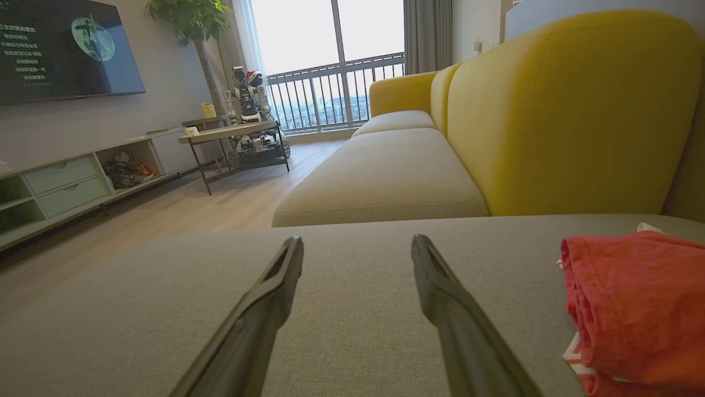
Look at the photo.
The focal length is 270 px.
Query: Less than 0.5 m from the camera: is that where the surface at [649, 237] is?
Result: yes
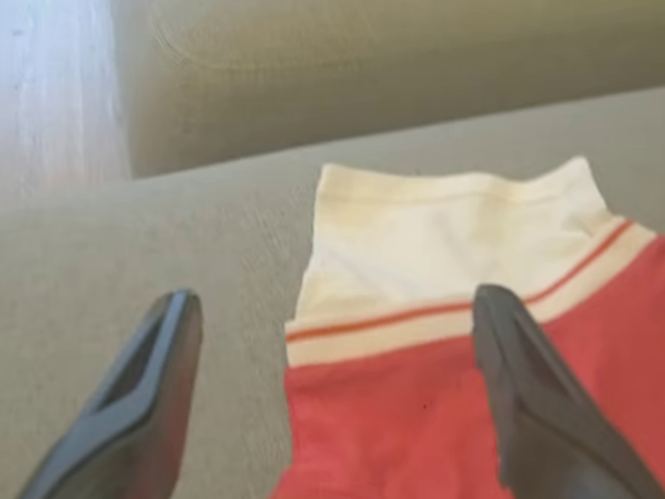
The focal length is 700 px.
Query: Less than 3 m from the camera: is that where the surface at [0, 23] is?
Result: yes
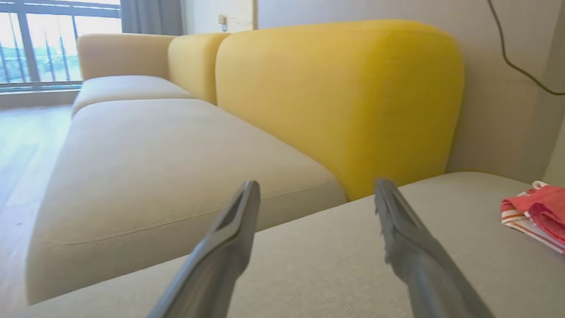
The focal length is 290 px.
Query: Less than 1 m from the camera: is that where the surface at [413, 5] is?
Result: yes
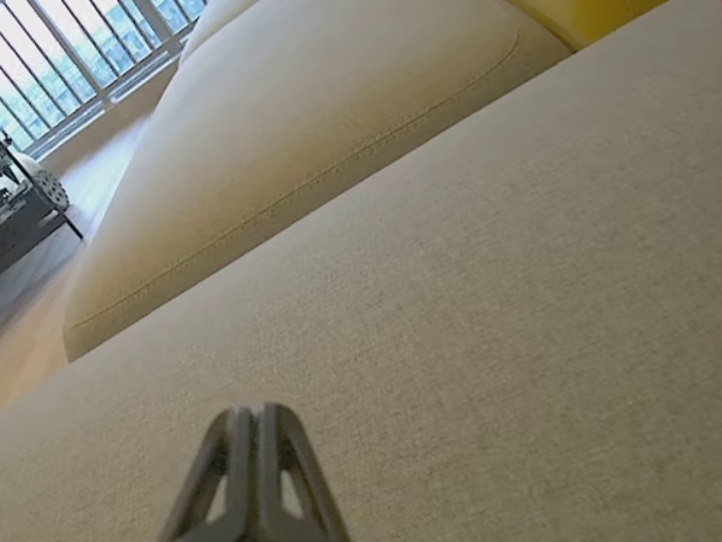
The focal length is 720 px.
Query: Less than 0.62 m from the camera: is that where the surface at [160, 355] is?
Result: yes
